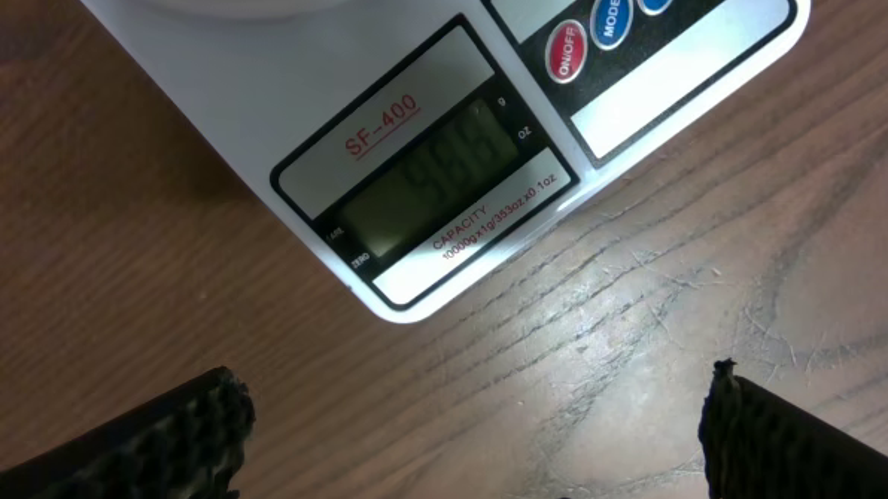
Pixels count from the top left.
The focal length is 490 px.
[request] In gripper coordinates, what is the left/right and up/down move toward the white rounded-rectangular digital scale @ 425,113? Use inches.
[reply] Go 0.5 inches left and 1.7 inches up.
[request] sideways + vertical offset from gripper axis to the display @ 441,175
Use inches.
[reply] Shift 0.4 inches left and 1.1 inches up.
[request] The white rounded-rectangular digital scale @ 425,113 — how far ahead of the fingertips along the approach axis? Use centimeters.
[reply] About 6.0 centimeters, forward only.
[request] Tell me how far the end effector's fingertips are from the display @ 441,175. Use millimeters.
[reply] 65 millimeters, roughly.
